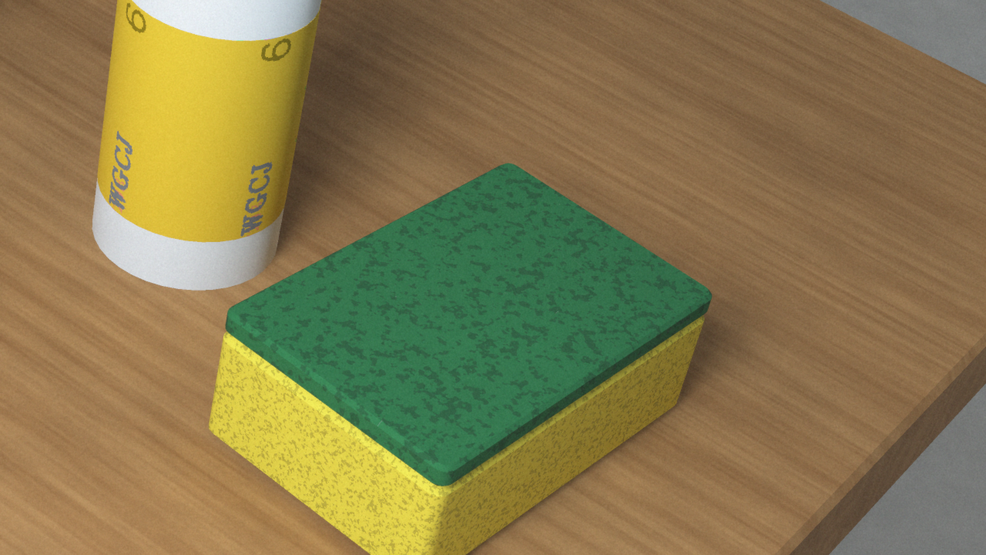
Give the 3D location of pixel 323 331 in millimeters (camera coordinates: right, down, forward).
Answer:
(-37, 12, 473)

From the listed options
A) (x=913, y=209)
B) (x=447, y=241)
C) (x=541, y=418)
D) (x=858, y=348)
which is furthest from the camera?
(x=913, y=209)

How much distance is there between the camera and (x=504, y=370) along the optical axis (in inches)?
18.68

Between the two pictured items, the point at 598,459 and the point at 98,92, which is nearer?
the point at 598,459

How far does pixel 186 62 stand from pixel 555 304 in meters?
0.101

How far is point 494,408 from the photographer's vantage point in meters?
0.464

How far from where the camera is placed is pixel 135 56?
0.500m

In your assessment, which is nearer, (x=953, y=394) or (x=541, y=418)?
(x=541, y=418)

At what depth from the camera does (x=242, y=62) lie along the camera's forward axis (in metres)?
0.494

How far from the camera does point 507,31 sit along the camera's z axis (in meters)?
0.663

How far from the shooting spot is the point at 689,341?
0.517 meters

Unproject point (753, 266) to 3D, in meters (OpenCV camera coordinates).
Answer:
(0.071, -0.003, 0.590)

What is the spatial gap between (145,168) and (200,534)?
0.095 metres

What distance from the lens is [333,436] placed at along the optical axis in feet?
1.520

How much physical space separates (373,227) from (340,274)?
80 millimetres

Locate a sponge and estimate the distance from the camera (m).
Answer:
[455,364], 0.473 m

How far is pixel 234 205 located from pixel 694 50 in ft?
0.681

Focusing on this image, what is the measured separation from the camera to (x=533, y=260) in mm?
509
